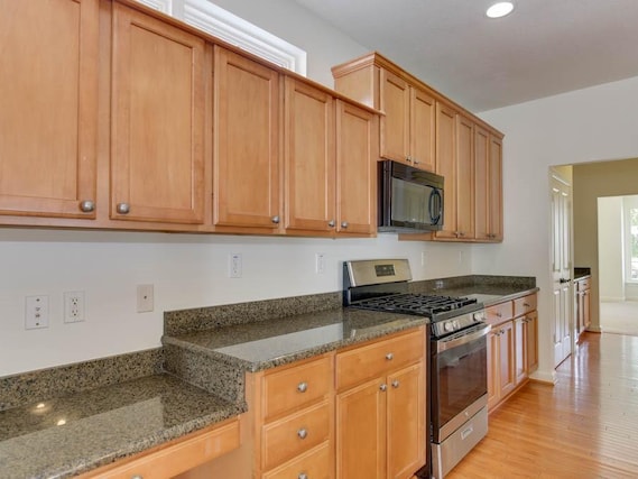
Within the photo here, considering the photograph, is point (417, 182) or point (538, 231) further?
point (538, 231)

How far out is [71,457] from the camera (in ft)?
3.26

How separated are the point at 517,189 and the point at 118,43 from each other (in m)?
4.05

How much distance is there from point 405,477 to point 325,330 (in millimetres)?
945

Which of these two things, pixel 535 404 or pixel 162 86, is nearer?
pixel 162 86

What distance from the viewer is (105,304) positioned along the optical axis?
1545 millimetres

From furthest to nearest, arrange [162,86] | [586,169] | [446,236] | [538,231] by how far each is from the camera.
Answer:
[586,169]
[538,231]
[446,236]
[162,86]

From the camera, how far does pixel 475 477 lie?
92.5 inches

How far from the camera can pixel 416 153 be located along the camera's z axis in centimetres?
281

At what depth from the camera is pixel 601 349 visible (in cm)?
523

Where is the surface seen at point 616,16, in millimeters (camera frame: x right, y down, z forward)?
(1880, -1415, 2588)

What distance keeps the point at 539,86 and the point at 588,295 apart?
12.6 ft

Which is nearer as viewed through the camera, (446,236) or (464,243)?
(446,236)

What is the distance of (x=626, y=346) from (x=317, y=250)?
5.15m

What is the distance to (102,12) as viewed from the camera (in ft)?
4.13

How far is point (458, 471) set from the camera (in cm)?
241

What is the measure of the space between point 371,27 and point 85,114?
2.12 meters

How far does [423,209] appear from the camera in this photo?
2.77 m

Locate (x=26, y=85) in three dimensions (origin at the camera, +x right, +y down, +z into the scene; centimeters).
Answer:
(-83, -44, 110)

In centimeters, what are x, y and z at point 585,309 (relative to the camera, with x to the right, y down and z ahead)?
(395, 103, 604)

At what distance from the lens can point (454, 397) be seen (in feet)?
8.05

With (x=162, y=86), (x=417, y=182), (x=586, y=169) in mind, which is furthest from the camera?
(x=586, y=169)

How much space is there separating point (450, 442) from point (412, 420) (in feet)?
1.34
